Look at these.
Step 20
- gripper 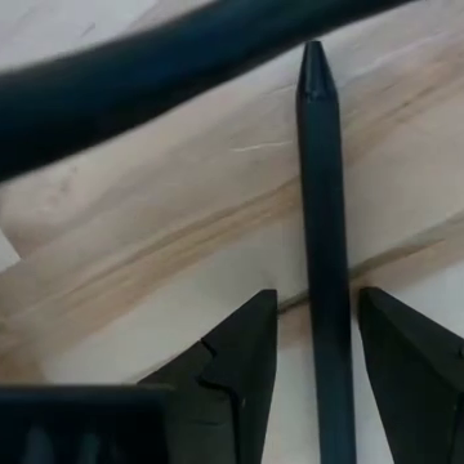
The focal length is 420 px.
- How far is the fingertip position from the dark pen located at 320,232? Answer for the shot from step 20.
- 0.9 inches
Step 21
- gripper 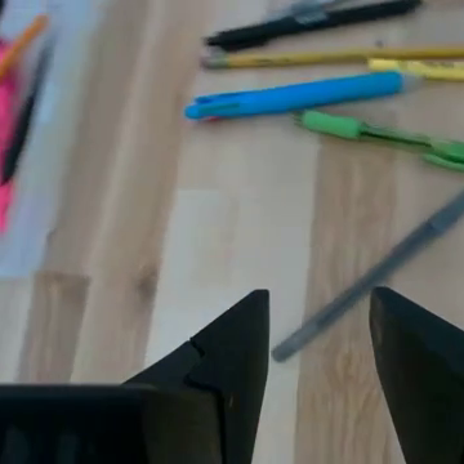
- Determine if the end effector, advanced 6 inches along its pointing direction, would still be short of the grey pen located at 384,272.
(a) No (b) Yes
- (a) No
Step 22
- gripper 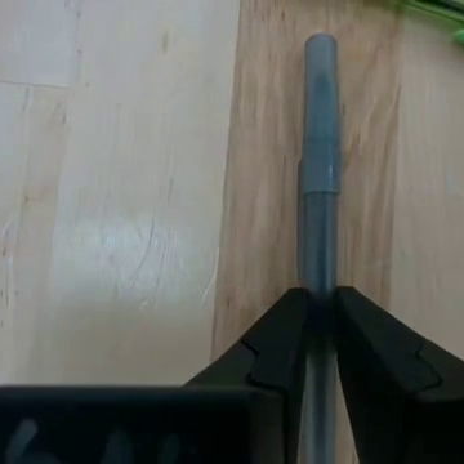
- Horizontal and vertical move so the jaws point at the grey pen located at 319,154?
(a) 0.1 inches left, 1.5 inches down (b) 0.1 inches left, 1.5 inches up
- (b) 0.1 inches left, 1.5 inches up
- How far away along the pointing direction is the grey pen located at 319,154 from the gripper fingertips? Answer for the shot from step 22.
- 0.2 inches
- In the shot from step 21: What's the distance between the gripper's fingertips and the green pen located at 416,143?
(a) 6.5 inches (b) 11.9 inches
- (a) 6.5 inches
